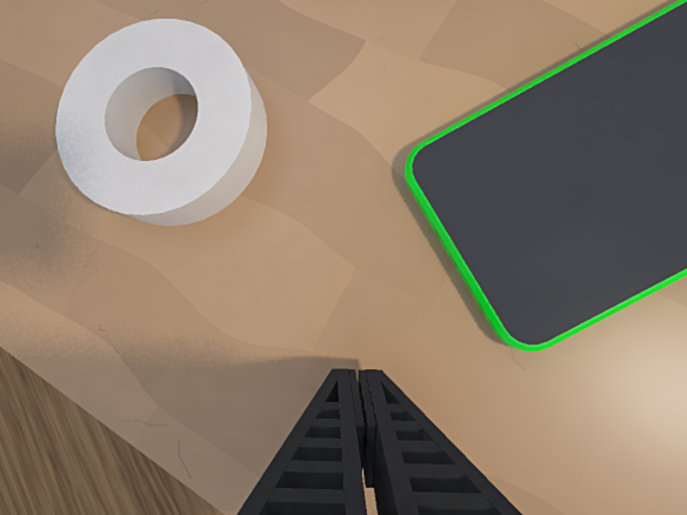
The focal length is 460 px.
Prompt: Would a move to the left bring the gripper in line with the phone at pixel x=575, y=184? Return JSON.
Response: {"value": false}

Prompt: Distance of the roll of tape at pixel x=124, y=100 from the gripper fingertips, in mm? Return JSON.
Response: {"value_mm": 123}

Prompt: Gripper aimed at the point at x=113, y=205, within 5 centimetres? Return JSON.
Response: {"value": false}

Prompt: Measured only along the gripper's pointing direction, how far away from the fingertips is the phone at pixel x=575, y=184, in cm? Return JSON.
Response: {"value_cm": 0.9}

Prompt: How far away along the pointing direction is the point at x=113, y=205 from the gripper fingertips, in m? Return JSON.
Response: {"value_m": 0.016}

